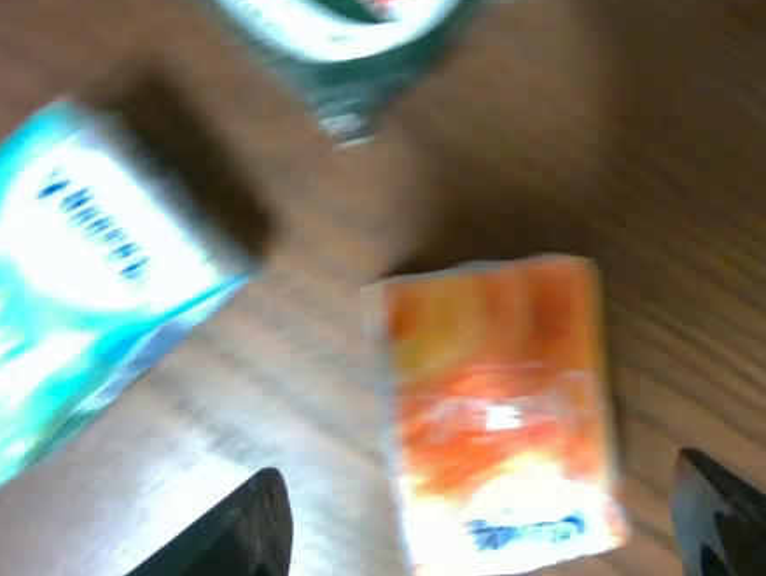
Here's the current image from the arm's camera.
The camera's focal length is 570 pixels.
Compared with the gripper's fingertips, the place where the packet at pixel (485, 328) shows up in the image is higher.
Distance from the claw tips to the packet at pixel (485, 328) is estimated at 4 cm.
